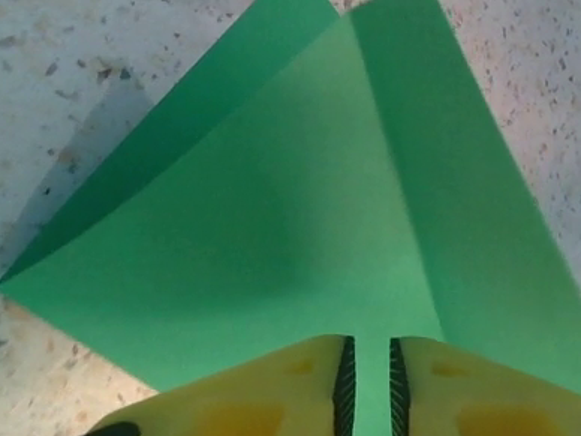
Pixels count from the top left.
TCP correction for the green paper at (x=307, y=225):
left 1.5 centimetres, up 0.0 centimetres
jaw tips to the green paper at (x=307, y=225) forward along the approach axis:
3.8 centimetres
